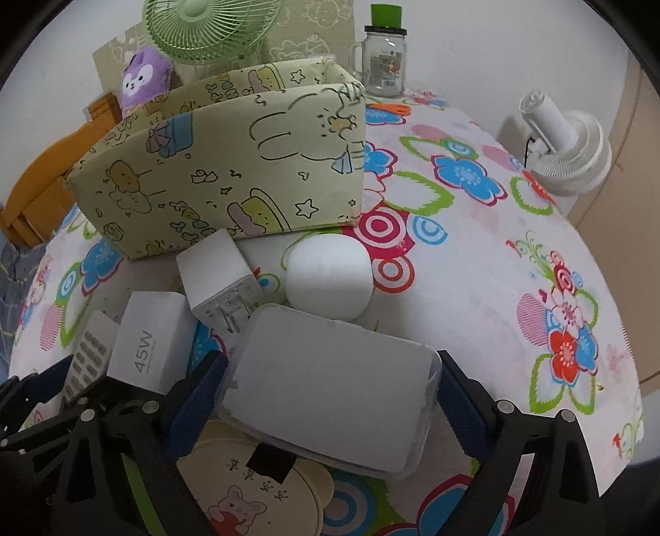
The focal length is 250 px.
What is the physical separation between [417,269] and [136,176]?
0.179 meters

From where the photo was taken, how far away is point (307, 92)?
0.299 ft

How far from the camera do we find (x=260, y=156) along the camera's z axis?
0.115m

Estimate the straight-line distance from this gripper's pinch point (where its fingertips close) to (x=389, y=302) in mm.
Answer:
44

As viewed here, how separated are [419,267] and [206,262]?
130 millimetres

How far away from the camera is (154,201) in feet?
0.403

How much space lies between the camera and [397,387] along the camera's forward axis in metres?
0.087

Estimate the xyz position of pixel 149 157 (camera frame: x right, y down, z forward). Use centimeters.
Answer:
(-9.4, -6.6, 9.7)

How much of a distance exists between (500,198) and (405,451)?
0.231 m

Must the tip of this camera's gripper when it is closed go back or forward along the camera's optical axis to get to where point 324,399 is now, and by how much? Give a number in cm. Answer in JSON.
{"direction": "back", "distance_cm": 4.3}

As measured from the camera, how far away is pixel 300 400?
87 mm

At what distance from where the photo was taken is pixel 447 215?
17.9 cm

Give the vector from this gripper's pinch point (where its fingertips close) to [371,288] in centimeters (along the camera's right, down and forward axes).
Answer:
(2.1, -3.3, 0.1)

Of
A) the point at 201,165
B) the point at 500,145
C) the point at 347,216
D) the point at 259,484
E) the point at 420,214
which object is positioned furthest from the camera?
the point at 500,145

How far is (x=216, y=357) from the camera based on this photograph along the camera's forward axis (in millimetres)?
96

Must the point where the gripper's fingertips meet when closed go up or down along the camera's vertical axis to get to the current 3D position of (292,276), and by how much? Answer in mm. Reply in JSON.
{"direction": "up", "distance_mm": 40}

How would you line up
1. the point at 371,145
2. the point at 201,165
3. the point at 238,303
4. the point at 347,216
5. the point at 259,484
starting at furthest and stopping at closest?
the point at 371,145 > the point at 347,216 > the point at 238,303 > the point at 201,165 > the point at 259,484

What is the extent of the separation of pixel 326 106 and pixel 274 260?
99 millimetres

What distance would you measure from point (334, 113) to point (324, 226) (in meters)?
0.079

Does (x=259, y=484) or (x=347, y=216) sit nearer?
(x=259, y=484)

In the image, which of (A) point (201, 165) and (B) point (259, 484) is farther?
(A) point (201, 165)

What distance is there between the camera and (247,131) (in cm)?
10.1

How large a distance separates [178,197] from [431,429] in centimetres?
18.6

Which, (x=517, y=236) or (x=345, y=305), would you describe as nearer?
(x=345, y=305)

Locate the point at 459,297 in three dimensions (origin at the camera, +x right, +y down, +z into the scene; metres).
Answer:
(0.080, 0.010, 0.141)

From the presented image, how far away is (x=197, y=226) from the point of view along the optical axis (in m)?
0.148

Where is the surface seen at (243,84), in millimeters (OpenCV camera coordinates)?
(-83, -194, 182)
